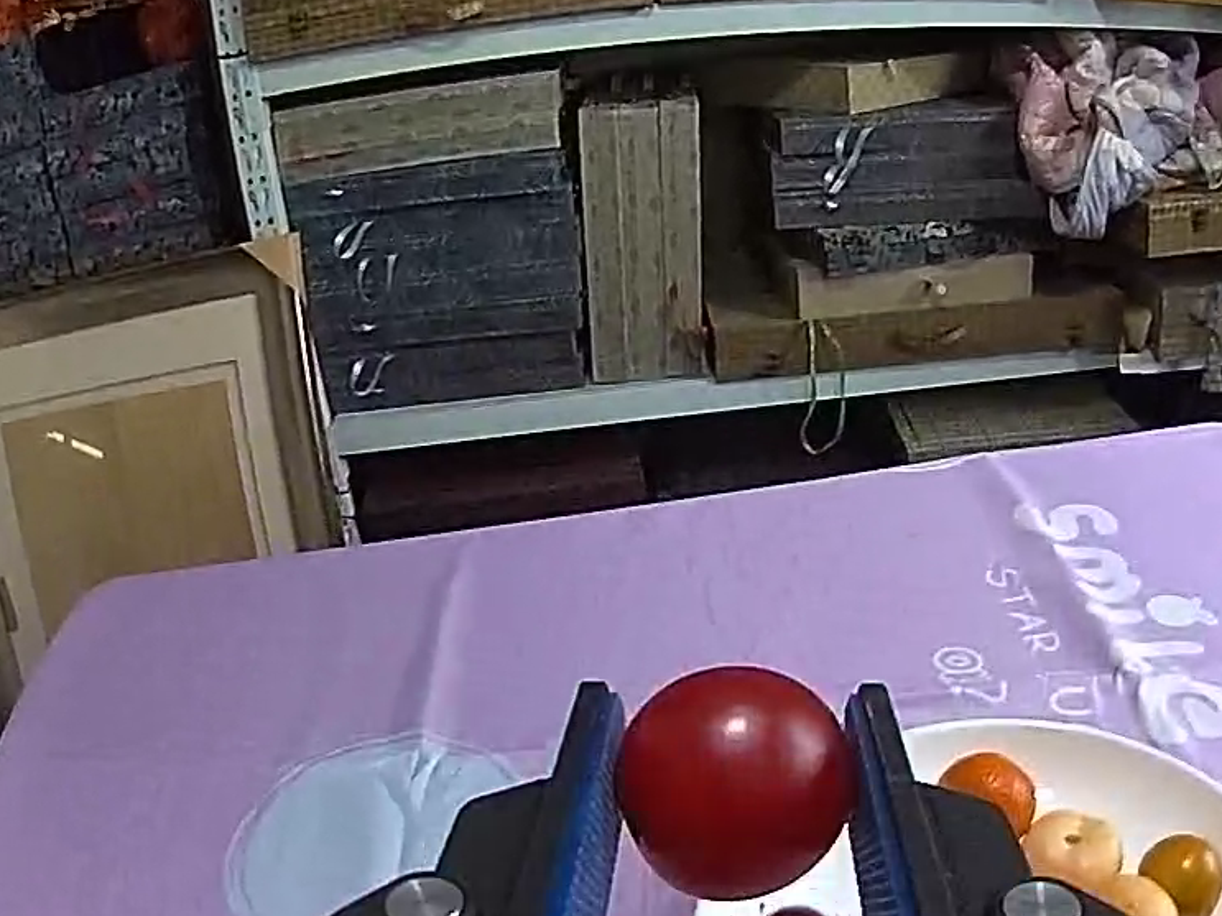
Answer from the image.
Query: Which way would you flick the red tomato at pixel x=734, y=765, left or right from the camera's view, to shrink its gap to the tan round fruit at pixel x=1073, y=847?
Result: right
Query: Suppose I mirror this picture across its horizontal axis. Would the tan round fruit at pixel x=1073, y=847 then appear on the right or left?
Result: right
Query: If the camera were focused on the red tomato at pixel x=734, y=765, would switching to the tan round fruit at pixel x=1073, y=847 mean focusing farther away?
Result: yes
